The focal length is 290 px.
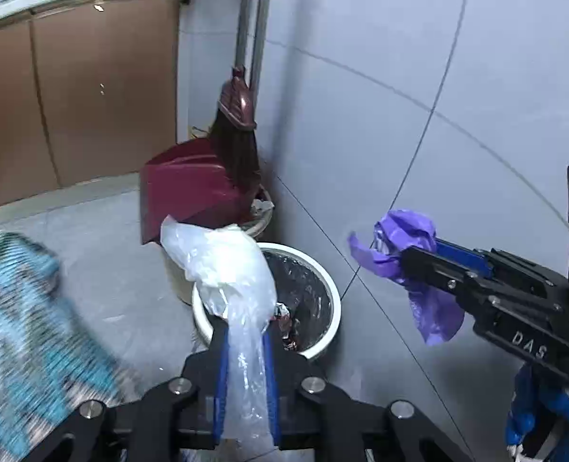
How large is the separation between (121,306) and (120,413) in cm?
72.6

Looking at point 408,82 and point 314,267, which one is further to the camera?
point 314,267

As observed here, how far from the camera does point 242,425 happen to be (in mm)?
97

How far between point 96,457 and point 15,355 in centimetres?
17.3

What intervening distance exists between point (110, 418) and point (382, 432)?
7.4 centimetres

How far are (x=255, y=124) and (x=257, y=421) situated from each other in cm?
43.8

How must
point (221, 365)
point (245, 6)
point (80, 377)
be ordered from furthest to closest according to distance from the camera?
point (245, 6) > point (80, 377) > point (221, 365)

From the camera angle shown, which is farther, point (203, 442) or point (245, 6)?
point (245, 6)

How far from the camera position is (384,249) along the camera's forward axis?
18.7cm

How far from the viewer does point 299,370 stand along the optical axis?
0.086 m

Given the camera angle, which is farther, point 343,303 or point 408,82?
point 343,303

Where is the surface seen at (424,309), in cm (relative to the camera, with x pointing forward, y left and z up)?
(17.3, -9.4, -4.9)

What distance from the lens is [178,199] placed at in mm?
549

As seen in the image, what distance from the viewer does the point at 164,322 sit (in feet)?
2.175

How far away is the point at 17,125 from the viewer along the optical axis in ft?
1.927

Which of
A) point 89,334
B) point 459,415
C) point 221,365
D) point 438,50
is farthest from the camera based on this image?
point 459,415

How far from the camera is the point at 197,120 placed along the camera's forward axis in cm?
76.7

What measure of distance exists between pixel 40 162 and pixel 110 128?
0.908ft

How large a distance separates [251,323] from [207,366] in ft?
0.097

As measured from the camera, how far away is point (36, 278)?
18.0cm

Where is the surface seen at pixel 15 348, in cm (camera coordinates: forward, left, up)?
(13.1, 19.3, -8.2)

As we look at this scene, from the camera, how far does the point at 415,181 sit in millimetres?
356

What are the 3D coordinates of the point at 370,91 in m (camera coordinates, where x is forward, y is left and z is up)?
(0.382, -0.129, 0.203)
